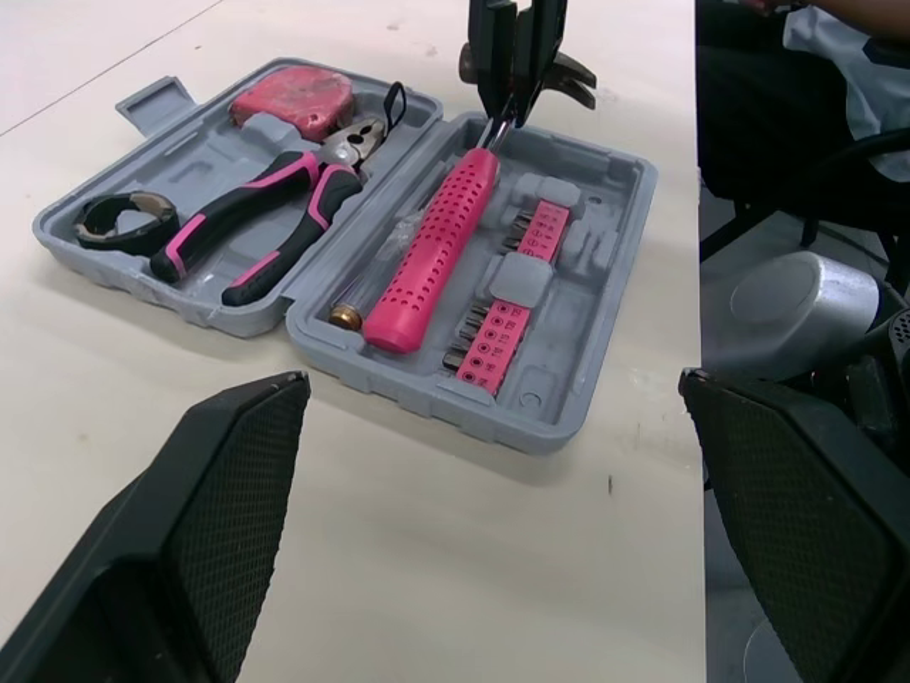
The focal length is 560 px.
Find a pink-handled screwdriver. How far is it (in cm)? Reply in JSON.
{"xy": [395, 326], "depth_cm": 20.7}
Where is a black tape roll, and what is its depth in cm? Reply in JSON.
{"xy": [95, 221], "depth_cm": 24.5}
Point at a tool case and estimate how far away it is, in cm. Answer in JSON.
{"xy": [196, 155], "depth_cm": 28.9}
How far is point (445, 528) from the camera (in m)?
0.181
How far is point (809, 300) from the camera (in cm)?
34.6
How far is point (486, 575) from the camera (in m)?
0.174
